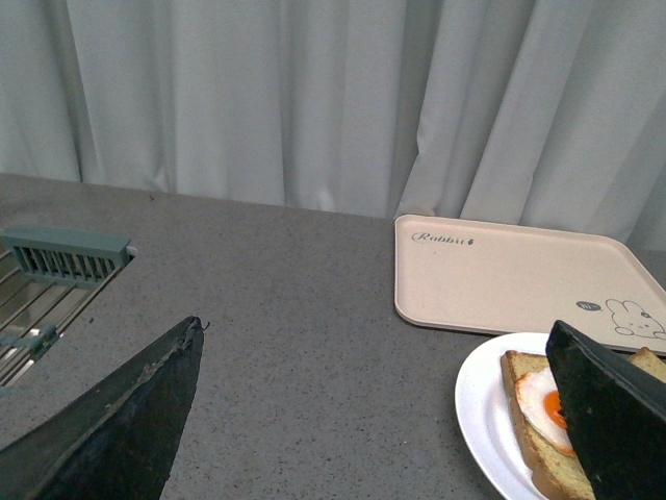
To reach the plate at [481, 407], the hand has to go right.
The distance from the camera to the plate is 38.1 centimeters.
